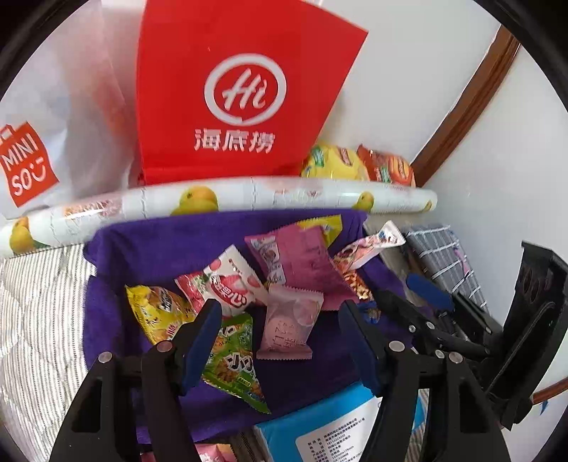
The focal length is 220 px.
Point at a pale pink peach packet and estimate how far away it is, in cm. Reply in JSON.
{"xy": [289, 323], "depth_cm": 19.1}
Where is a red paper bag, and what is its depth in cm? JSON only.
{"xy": [241, 92], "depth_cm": 17.7}
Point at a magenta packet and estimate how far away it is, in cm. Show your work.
Location: (302, 263)
Opposite edges: (274, 283), (328, 254)
Span in the image = √((328 - 274)² + (283 - 254)²) = 61 px
Physical span ≈ 5.7 cm
Distance from the camera = focal length × physical span / span in the image = 220 × 5.7 / 61 = 20.6 cm
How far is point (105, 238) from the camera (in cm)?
16.5
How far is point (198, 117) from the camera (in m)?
0.187
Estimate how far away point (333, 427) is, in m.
0.117
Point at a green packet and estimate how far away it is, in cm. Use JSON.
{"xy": [234, 359], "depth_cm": 13.1}
